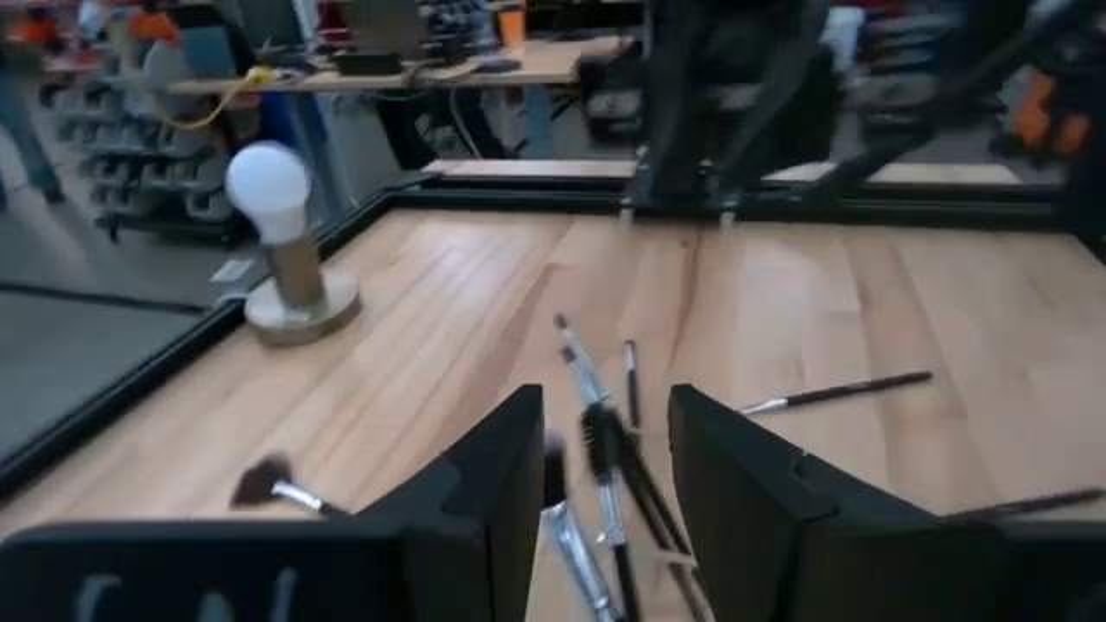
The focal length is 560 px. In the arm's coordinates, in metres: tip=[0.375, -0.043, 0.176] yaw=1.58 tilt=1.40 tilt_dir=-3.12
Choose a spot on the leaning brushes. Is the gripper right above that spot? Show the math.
Leaning brushes: pixel (603, 467)
Spot straight below the gripper: below the picture
Error right in the picture ≈ 0.003 m
Error up in the picture ≈ 0.068 m
Picture right, in the arm's axes = (cos(yaw), sin(yaw)) = (cos(1.58), sin(1.58)) = (-0.009, 1.000)
Picture up, in the arm's axes = (-sin(yaw), cos(yaw)) = (-1.000, -0.009)
Move = error right × picture right + error up × picture up = 0.003 × (-0.009, 1.000) + 0.068 × (-1.000, -0.009) = (-0.068, 0.002) m
Target = tip + move = (0.375, -0.043) + (-0.068, 0.002) = (0.307, -0.041) m
Length of the move = √((-0.068)² + 0.002²) = 0.068 m
Lined up (within 0.02 m)? 0.068 ≥ 0.02, so no
